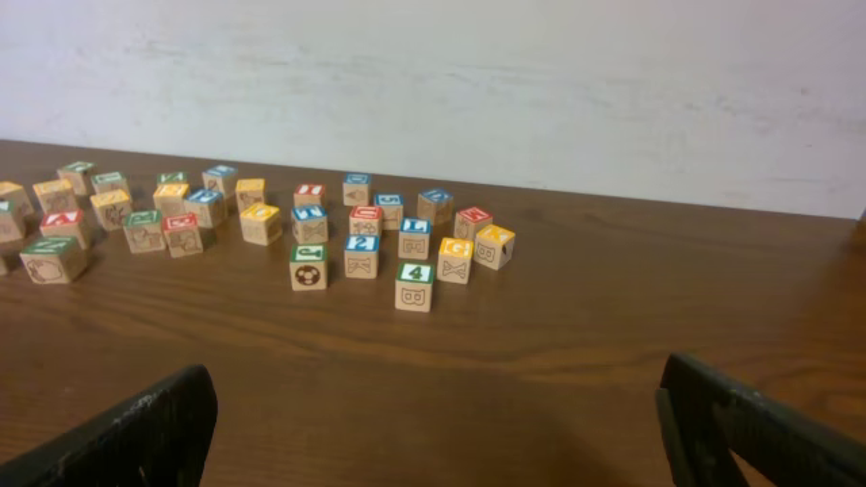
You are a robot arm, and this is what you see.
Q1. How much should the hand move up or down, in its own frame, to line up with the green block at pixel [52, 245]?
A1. 3.4 inches down.

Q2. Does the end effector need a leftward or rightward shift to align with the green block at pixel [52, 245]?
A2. Left.

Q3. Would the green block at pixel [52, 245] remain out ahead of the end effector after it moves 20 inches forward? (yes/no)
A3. No.

